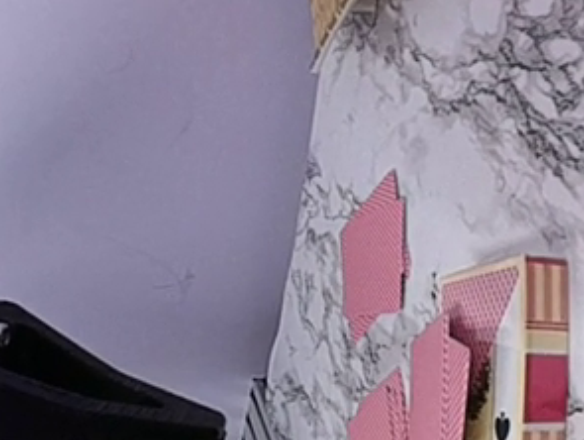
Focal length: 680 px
From the viewpoint, pixel [307, 294] is farther than pixel [351, 409] by approximately 11 centimetres.
Between pixel [238, 52] and pixel [301, 278], the distance is 20 centimetres.
The estimated depth of pixel [238, 52] from the camera is 57 centimetres.
From the viewpoint of this photo, pixel [105, 260] is 59 centimetres away.
From the look of it, pixel [301, 278] is 55 centimetres from the camera.
Measured from the camera, pixel [218, 331] is 64 centimetres away.
The range from the camera to pixel [416, 78] is 38 centimetres.
